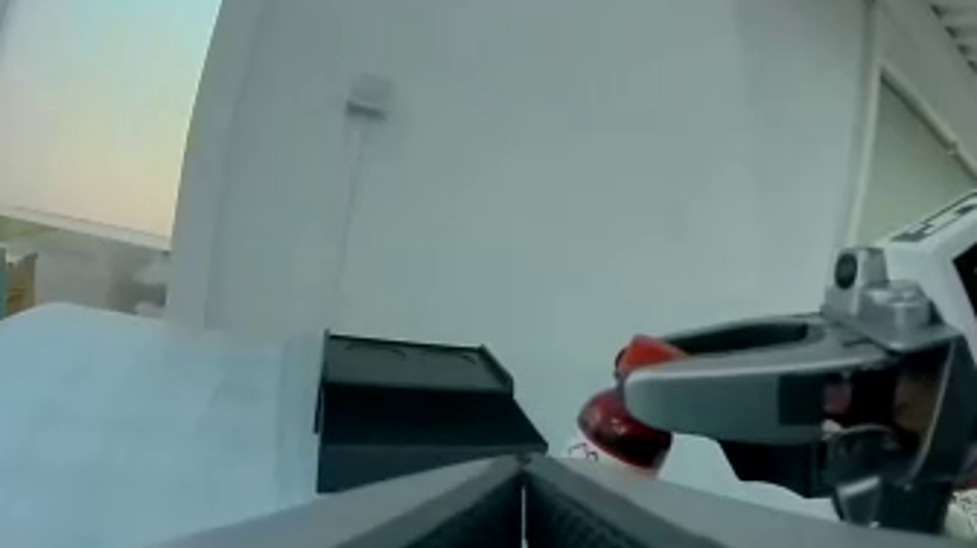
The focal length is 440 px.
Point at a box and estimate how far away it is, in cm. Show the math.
Position in the image: (415, 406)
Endpoints: (315, 414), (516, 404)
Size in the image = sqrt((516 - 315)**2 + (414 - 404)**2) = 201 px
Physical size ~ 25.0 cm
Distance from the camera = focal length * physical size / size in the image = 440 * 25.0 / 201 = 54.7 cm
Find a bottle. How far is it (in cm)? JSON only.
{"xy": [622, 412], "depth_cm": 17.2}
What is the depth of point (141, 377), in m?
0.456
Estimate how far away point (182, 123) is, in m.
1.068
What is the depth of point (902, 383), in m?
0.134
